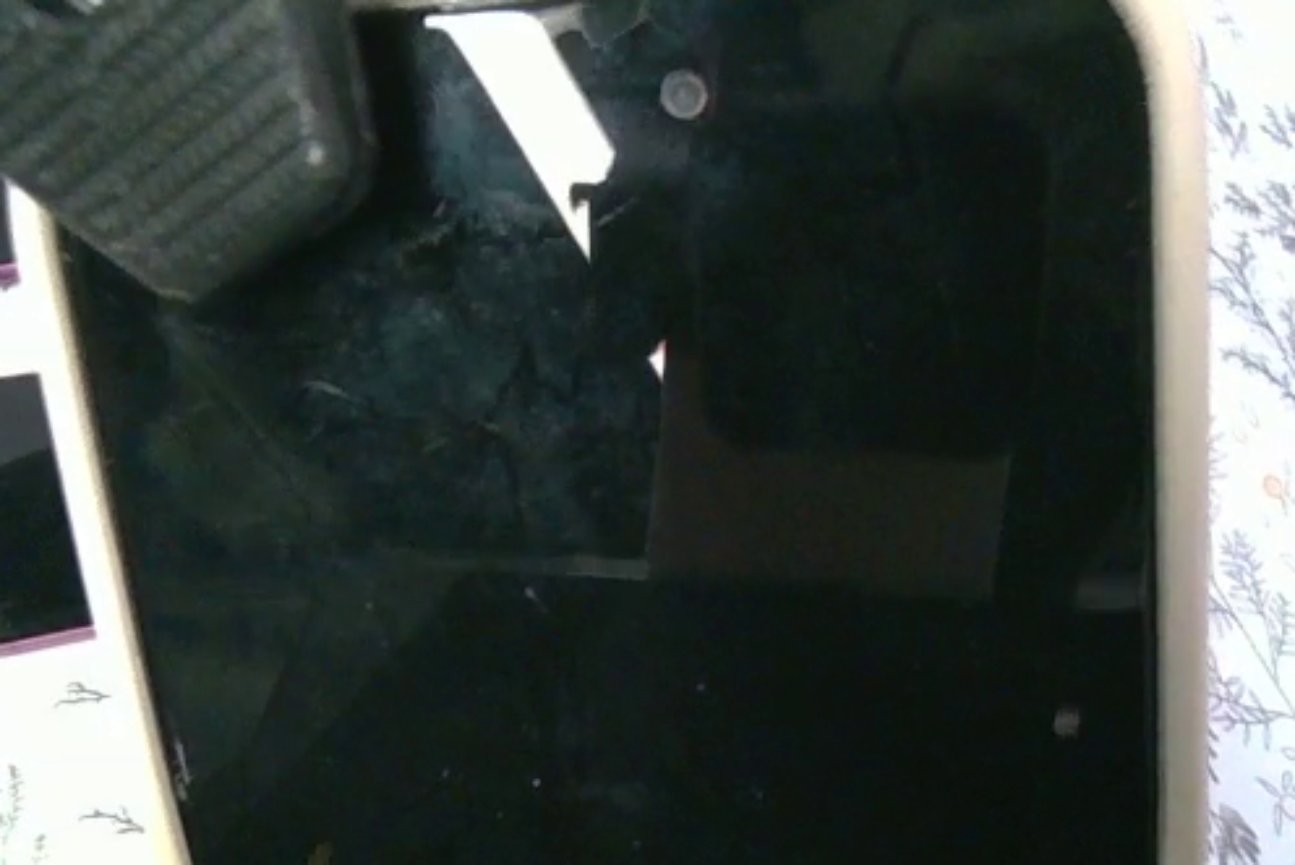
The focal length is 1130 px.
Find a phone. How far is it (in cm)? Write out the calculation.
Location: (669, 662)
Edges: (79, 530), (1204, 530)
Size in pixels = 1204 − 79 = 1125 px
Physical size ≈ 7.2 cm
Depth = focal length × physical size ÷ size in pixels = 1130 × 7.2 ÷ 1125 = 7.2 cm
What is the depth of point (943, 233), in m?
0.07
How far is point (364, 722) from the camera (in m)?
0.08
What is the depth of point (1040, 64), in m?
0.06
